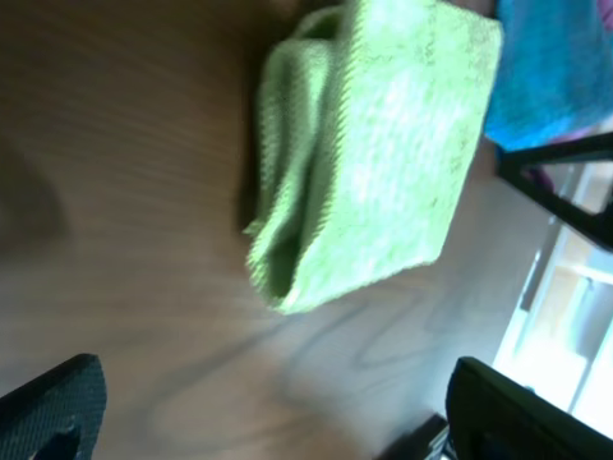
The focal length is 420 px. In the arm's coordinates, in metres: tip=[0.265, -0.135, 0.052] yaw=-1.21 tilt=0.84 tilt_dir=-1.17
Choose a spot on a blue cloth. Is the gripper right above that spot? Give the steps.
Blue cloth: pixel (571, 68)
Spot straight below the gripper: (116, 275)
Gap right in the image ≈ 0.396 m
Gap up in the image ≈ 0.055 m
Image right, in the arm's axes = (cos(yaw), sin(yaw)) = (cos(-1.21), sin(-1.21)) = (0.353, -0.936)
Image up, in the arm's axes = (-sin(yaw), cos(yaw)) = (0.936, 0.353)
Move = gap right * image right + gap up * image up = 0.396 * (0.353, -0.936) + 0.055 * (0.936, 0.353) = (0.191, -0.351) m
Target = tip + move = (0.265, -0.135) + (0.191, -0.351) = (0.456, -0.486) m
Distance to move = sqrt(0.191^2 + (-0.351)^2) = 0.400 m
Lined up (within 0.02 m)? 0.400 >= 0.02, so no
